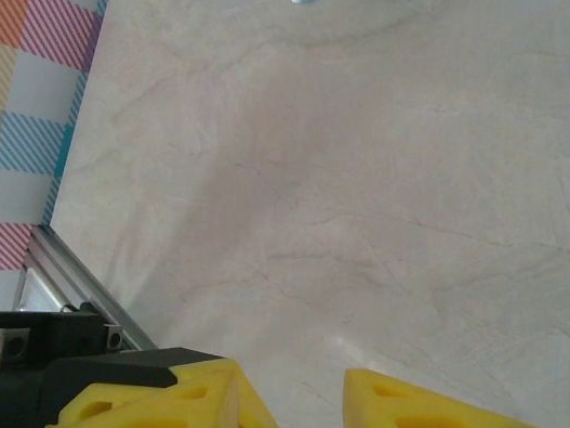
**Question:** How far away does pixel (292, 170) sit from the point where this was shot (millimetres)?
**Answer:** Somewhere near 376 mm.

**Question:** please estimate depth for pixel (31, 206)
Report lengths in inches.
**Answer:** The depth is 27.0 in.

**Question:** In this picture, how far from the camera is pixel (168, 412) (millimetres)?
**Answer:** Its depth is about 70 mm.

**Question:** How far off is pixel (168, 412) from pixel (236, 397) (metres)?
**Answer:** Looks like 0.022 m.

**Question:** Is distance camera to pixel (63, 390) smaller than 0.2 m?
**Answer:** Yep.

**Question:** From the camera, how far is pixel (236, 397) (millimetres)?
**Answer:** Its depth is about 89 mm.

